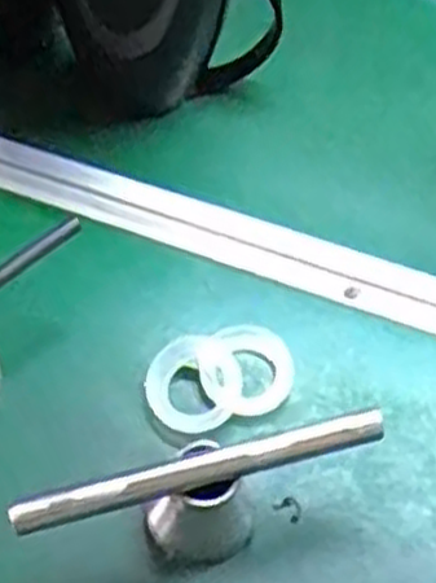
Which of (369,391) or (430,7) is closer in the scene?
(369,391)

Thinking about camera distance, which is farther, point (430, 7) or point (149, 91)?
point (430, 7)

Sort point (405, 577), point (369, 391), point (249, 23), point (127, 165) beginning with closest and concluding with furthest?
point (405, 577)
point (369, 391)
point (249, 23)
point (127, 165)

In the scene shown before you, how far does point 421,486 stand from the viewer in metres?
0.582

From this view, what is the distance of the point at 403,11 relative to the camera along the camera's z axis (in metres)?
0.871

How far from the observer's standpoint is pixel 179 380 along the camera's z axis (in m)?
0.611

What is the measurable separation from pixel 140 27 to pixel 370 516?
14.48 inches

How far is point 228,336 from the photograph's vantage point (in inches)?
24.90

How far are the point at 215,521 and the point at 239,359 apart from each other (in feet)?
0.410

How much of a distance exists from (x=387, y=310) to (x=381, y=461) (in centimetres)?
12.0

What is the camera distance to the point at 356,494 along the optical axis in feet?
1.889

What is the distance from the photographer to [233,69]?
75.9 centimetres

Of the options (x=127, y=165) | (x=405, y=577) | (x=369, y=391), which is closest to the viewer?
(x=405, y=577)

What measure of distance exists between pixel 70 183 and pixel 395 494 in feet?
1.092

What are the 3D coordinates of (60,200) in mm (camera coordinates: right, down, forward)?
(-116, -67, 730)

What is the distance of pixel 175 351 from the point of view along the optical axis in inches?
24.59

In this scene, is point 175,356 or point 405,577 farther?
point 175,356

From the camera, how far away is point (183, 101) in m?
0.762

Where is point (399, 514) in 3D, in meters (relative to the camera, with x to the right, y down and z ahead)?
(0.105, 0.129, 0.573)

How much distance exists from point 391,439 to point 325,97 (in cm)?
32.5

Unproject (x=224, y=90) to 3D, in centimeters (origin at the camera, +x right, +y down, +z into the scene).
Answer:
(0.5, -15.5, 76.9)

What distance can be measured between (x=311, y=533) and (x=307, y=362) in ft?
0.372

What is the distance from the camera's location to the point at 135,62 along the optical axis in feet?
2.375
